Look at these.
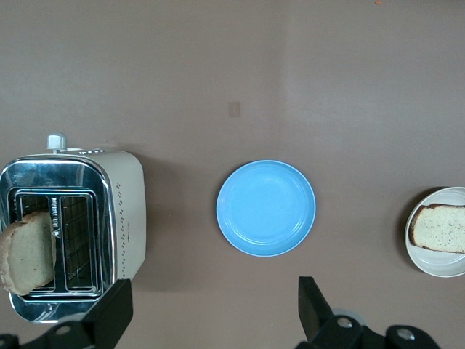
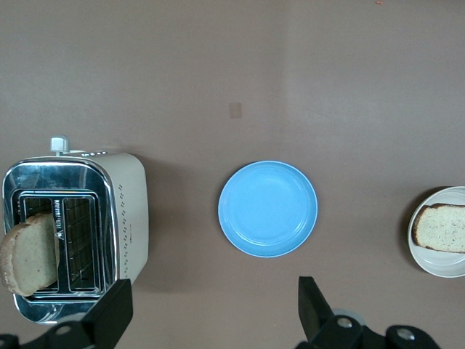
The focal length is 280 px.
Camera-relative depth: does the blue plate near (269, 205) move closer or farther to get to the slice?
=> closer
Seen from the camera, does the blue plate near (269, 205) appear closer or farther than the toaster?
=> farther
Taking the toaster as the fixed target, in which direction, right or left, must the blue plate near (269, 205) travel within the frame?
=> left
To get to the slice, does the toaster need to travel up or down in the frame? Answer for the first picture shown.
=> down
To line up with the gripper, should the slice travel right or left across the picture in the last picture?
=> right
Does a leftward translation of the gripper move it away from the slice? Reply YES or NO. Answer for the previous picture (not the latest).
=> NO
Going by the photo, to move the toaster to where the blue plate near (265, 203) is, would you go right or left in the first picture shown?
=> right
